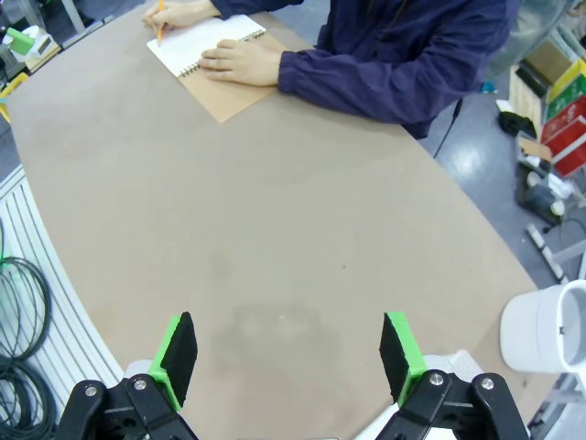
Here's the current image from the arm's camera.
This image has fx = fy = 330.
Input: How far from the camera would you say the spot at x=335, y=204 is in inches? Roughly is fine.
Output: 20 inches.
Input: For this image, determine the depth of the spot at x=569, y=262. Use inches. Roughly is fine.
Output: It's roughly 58 inches from the lens.
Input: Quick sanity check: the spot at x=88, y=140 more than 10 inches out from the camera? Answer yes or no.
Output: Yes
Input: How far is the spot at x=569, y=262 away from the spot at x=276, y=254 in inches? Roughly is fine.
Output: Just about 76 inches.
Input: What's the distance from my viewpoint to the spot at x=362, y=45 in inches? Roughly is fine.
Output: It's 25 inches away.
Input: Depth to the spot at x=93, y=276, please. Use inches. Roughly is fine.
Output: Close to 17 inches.
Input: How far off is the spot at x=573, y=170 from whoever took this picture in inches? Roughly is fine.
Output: Its depth is about 58 inches.
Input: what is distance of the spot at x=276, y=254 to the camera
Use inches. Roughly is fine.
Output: Close to 18 inches.
